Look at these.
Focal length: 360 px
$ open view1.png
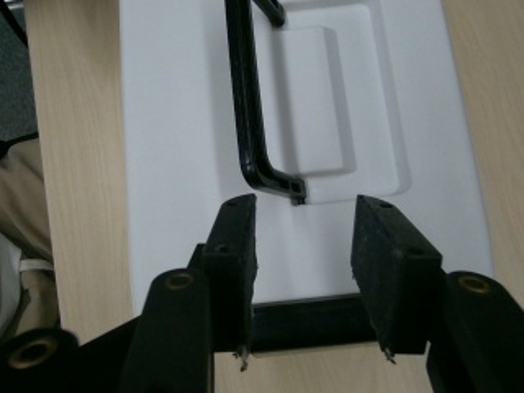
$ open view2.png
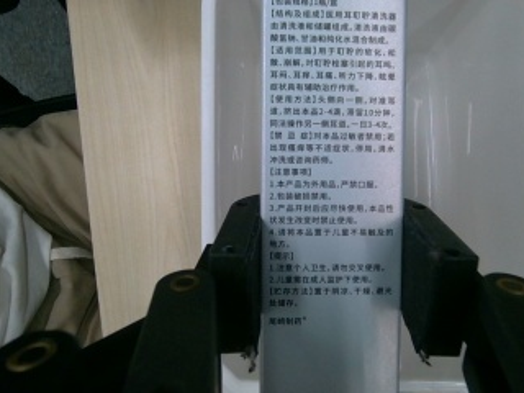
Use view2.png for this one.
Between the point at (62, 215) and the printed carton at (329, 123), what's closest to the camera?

printed carton at (329, 123)

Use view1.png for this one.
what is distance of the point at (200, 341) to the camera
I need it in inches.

2.2

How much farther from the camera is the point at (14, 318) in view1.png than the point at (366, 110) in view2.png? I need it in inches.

12.1

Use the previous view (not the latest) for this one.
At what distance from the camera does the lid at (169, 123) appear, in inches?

7.4

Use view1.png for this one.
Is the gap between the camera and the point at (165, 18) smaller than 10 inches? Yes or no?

yes

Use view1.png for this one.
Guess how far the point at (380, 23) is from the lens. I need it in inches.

7.6

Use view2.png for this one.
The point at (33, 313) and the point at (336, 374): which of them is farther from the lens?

point at (33, 313)

